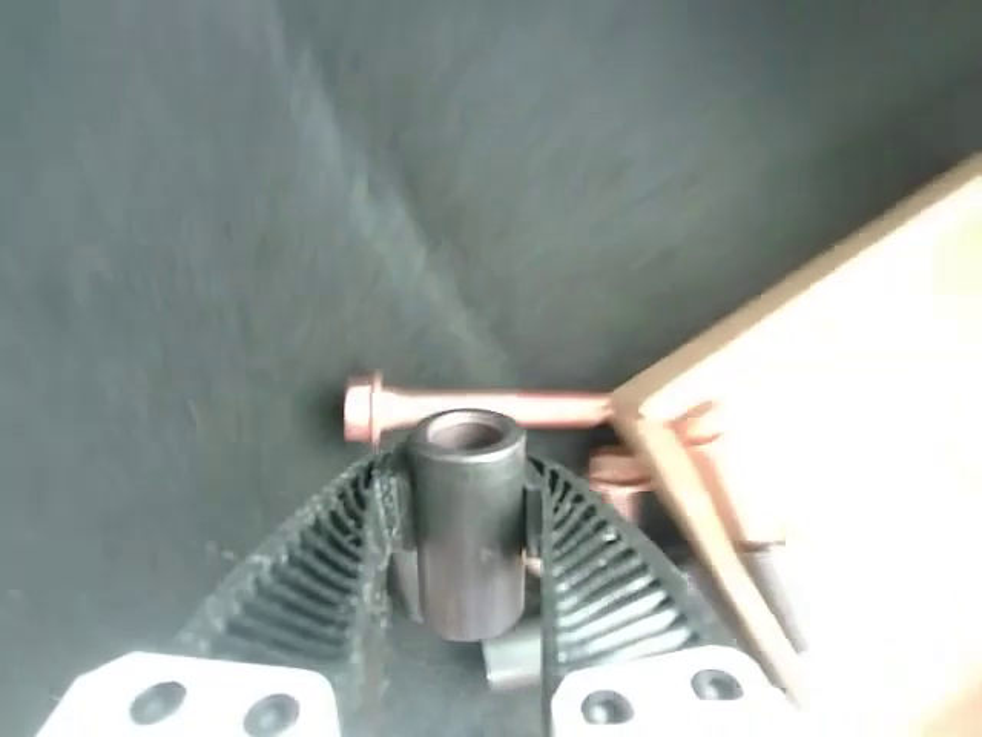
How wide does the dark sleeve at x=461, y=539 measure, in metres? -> ~0.019 m
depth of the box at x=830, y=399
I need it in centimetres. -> ~23.1 cm
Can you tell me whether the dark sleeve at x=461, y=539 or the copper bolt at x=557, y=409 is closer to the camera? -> the dark sleeve
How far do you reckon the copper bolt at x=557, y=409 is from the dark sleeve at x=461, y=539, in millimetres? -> ~97 mm
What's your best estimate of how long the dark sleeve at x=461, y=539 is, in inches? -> ~1.7 in
